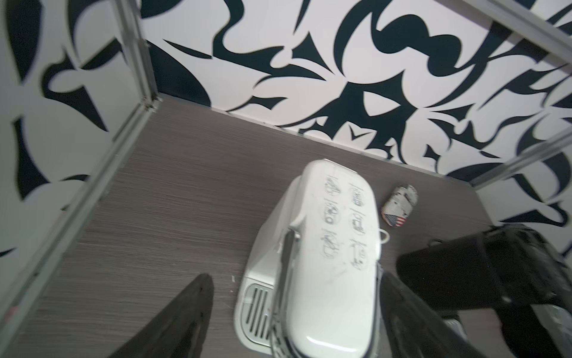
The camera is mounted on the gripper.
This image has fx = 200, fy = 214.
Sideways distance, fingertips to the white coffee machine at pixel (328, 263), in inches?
right: 1.3 in

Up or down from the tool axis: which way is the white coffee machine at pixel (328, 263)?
down

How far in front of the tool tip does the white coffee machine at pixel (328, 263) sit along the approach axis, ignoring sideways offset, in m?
0.060 m

